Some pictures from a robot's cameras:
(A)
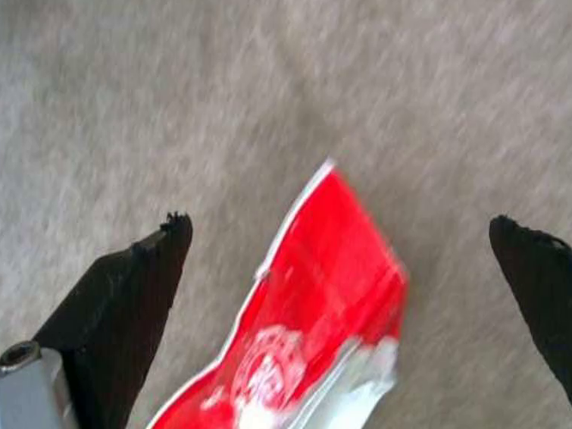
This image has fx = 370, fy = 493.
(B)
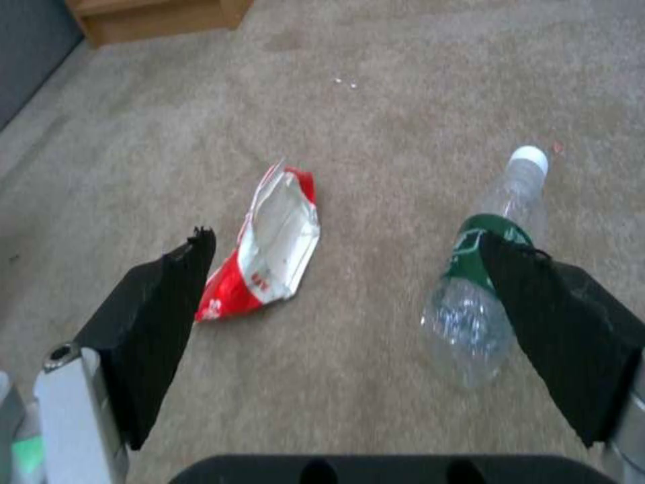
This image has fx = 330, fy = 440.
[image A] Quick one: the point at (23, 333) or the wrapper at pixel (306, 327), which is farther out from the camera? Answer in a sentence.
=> The more distant is the point at (23, 333).
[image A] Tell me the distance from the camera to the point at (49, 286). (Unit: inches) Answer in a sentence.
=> It's roughly 10.4in from the lens.
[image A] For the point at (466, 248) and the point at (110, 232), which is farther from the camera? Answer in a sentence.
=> The point at (110, 232) is the farther one.
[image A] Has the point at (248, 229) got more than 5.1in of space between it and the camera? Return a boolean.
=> true
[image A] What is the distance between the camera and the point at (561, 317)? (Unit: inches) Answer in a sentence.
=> The depth is 3.4in.
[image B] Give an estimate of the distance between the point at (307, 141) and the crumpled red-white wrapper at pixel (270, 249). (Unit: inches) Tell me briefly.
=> Around 6.9in.
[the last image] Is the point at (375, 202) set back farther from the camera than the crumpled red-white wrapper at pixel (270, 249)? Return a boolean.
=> true
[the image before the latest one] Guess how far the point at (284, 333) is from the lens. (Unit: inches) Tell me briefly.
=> 7.1in or so.
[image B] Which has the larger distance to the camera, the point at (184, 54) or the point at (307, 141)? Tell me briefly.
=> Looks like the point at (184, 54).
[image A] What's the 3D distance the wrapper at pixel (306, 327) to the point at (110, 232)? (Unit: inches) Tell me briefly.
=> 6.1in or so.
